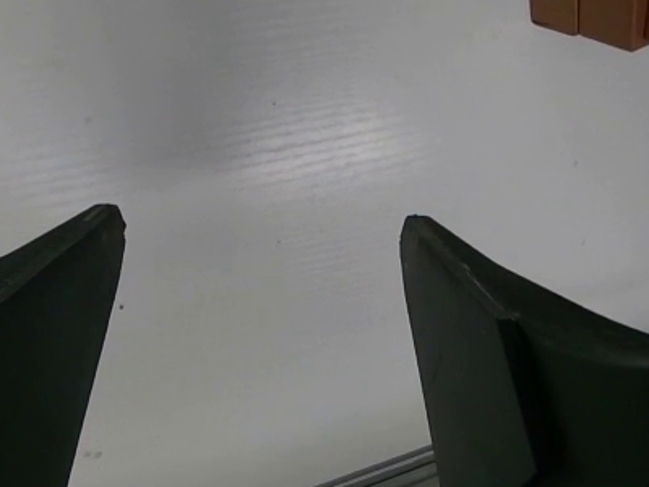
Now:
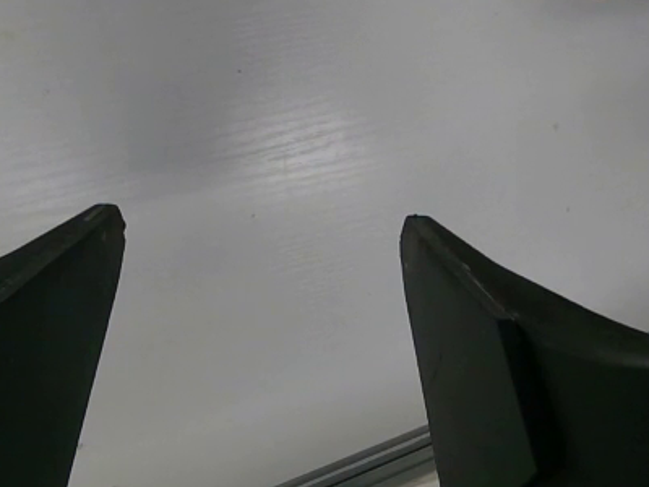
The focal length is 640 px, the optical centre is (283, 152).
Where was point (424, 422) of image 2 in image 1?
[428, 442]
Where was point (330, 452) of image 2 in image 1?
[335, 467]
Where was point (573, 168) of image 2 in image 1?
[590, 203]
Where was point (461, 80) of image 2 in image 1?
[487, 117]
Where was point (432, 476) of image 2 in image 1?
out of view
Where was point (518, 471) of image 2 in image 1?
on the gripper
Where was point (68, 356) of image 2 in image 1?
on the gripper
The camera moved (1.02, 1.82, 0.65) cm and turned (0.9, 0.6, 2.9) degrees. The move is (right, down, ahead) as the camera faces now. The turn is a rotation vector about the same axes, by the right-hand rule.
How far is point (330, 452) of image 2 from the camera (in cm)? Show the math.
Same point in image 1: (335, 467)
Lens distortion: small
Without the rotation = (335, 467) rotated by (-0.9, -0.6, -2.9) degrees = (345, 476)
Parallax in y = 476 - 452 = 24 px
Pixels from centre = 476 - 152 = 324 px
Depth = (focal length * move down - pixels from centre * move ahead) / parallax = (640 * 1.82 - 324 * 0.65) / 24 = (1164.8 - 210.6) / 24 = 954.2 / 24 = 39.8 cm
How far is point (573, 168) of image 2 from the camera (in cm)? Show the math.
Same point in image 1: (590, 203)
Lens distortion: small
Without the rotation = (590, 203) rotated by (-0.9, -0.6, -2.9) degrees = (585, 197)
Parallax in y = 197 - 168 = 29 px
Pixels from centre = 197 - 152 = 45 px
Depth = (focal length * move down - pixels from centre * move ahead) / parallax = (640 * 1.82 - 45 * 0.65) / 29 = (1164.8 - 29.25) / 29 = 1135.55 / 29 = 39.2 cm
